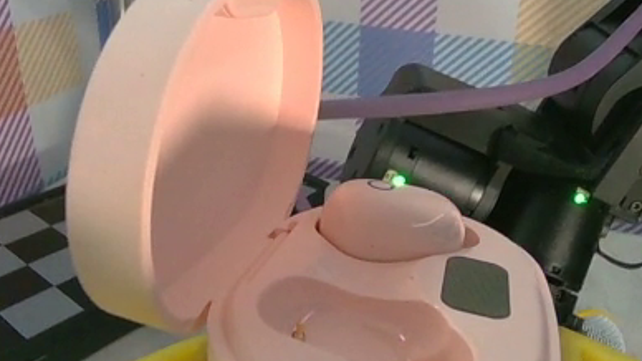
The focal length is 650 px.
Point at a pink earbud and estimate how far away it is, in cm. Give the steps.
Pixel: (376, 222)
Edges: (323, 212), (463, 235)
Apparent size = sqrt((463 - 323)^2 + (235 - 212)^2) = 142 px
Actual size: about 2.0 cm
Depth = focal length * actual size / apparent size = 650 * 2.0 / 142 = 9.2 cm
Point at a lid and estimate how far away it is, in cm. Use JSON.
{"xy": [199, 108], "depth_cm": 8.1}
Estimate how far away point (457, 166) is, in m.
0.280
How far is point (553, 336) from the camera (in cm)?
7.2
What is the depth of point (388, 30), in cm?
74.5
